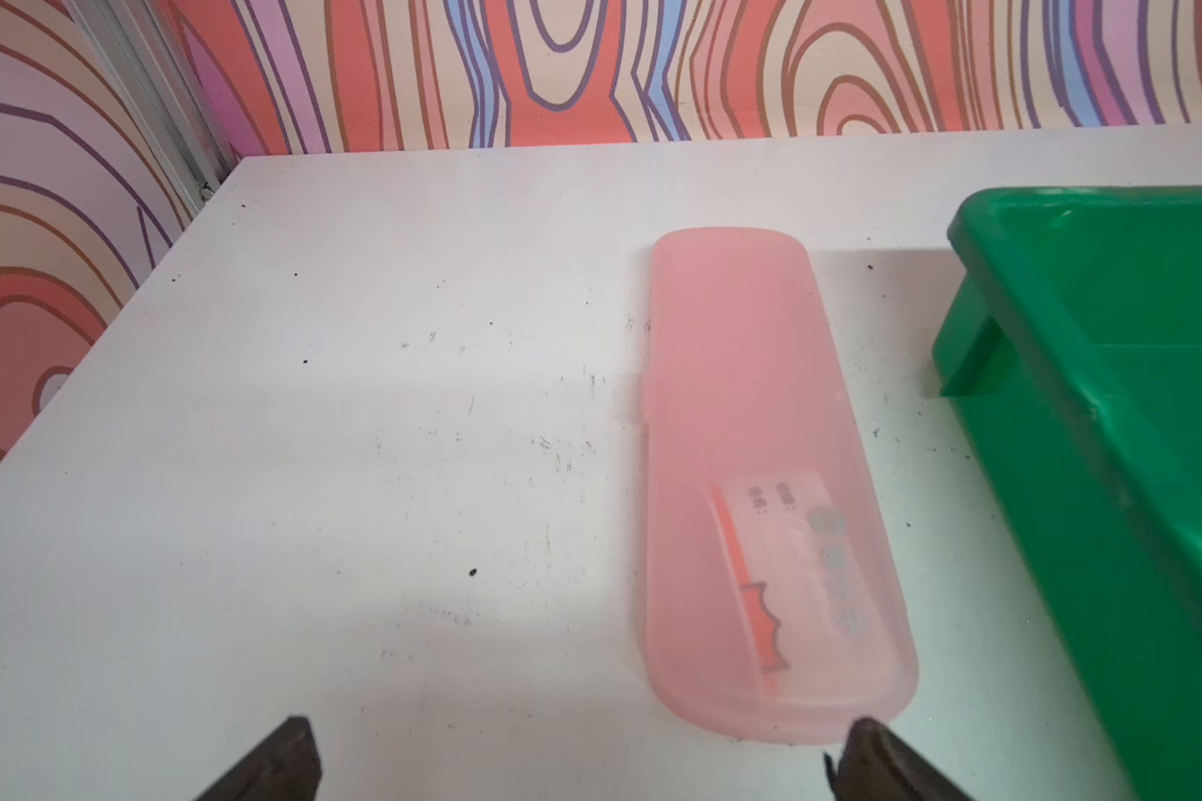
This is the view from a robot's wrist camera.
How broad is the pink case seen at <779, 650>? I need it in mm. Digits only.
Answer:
74
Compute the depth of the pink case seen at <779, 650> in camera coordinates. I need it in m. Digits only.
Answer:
0.149
